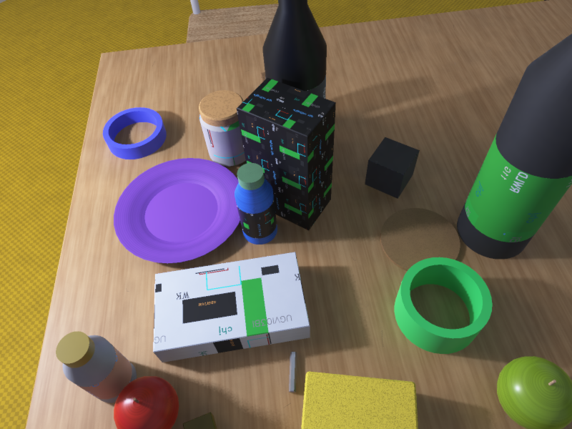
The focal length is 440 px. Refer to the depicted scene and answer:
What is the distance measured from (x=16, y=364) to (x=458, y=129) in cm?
146.6

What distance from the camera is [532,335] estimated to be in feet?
1.630

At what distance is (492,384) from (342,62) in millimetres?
578

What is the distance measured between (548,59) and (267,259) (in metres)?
0.344

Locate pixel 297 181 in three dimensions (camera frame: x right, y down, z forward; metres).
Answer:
(0.014, -0.038, 0.523)

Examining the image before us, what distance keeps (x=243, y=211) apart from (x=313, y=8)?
2.343 m

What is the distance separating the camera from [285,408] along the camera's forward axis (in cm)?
46.5

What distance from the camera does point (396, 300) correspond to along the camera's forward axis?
20.18 inches

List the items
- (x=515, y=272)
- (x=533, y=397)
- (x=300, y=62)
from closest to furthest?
(x=533, y=397)
(x=300, y=62)
(x=515, y=272)

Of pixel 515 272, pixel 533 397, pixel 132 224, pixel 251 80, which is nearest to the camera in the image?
pixel 533 397

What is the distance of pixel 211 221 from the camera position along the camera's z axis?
60.7 cm

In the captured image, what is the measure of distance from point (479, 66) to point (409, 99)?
0.518ft

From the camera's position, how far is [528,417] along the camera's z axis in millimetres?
407

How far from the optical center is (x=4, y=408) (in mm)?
1330

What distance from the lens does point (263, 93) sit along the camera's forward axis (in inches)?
19.56

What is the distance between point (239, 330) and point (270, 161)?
0.196 metres

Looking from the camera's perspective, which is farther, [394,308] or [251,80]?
[251,80]

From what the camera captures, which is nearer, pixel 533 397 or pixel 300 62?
pixel 533 397

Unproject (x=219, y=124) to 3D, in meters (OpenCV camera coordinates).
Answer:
(-0.090, -0.121, 0.599)

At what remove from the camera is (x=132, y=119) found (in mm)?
730

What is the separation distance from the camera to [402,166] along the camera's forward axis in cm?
58.5

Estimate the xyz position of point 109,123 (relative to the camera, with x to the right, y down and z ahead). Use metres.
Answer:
(-0.281, -0.145, 0.705)
